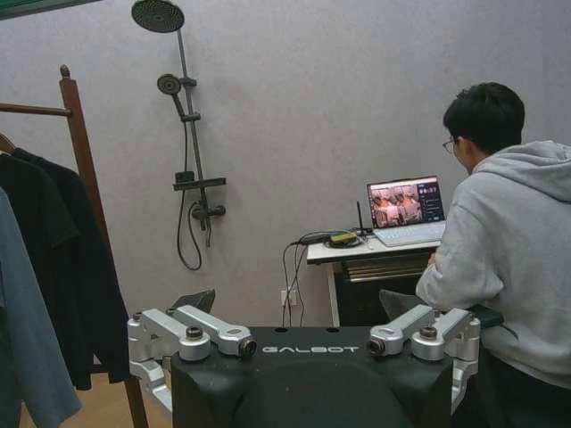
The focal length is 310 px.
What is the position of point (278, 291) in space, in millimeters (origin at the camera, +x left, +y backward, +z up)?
(36, -1766, -504)

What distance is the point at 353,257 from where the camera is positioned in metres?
1.268

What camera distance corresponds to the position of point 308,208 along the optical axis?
67.16 inches

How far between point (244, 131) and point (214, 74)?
0.346 m

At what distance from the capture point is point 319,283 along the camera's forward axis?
1.709m

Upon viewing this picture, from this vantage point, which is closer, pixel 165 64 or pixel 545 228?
pixel 545 228

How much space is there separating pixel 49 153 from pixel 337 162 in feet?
5.489

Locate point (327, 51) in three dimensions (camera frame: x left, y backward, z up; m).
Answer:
(-0.223, -1.624, 0.793)

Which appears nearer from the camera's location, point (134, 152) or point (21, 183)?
point (21, 183)

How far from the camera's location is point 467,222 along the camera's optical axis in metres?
0.744

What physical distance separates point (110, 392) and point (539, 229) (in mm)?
2054

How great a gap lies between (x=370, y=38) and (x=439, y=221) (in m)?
0.993

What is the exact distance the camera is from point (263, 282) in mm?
1770

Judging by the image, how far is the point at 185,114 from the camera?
5.445 ft

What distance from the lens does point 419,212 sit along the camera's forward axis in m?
1.484

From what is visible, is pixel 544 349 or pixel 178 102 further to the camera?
pixel 178 102

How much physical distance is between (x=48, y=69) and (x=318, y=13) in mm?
1556

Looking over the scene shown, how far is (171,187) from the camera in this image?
176.2 cm

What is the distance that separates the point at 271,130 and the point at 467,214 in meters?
1.145

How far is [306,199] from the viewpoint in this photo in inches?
67.02

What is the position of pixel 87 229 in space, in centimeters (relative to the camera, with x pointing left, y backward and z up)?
(53.6, -83.6, -7.4)
